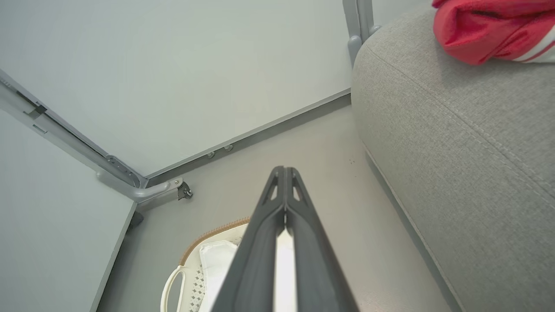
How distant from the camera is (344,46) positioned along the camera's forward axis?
2.067 ft

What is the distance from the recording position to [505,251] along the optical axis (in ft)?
0.533

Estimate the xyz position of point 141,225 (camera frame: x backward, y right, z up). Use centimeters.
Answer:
(-82.9, -53.7, -27.9)

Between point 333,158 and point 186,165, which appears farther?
point 186,165

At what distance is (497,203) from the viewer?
0.167 m

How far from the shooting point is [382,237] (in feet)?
1.493

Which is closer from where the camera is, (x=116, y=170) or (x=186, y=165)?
(x=116, y=170)

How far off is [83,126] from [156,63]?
0.376m

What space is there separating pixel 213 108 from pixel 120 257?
25.46 inches

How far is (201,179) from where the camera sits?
0.860m

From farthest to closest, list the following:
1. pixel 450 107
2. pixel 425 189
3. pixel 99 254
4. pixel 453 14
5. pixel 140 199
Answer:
1. pixel 140 199
2. pixel 99 254
3. pixel 425 189
4. pixel 450 107
5. pixel 453 14

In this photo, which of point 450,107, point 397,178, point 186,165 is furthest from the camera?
point 186,165

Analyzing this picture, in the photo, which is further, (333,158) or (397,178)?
(333,158)

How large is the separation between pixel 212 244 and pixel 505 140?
49.7 centimetres

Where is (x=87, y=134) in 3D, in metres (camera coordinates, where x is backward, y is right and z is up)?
(-0.734, -0.675, 0.073)

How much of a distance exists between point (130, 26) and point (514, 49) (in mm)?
733

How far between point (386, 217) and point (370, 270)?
11.9 cm

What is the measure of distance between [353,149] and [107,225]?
0.817m

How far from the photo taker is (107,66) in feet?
1.948

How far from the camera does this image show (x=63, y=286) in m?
0.511

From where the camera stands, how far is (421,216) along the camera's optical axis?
0.955 ft

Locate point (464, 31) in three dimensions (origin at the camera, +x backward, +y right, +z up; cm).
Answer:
(-18.0, 16.4, 10.9)

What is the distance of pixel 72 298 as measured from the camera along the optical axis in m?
0.515
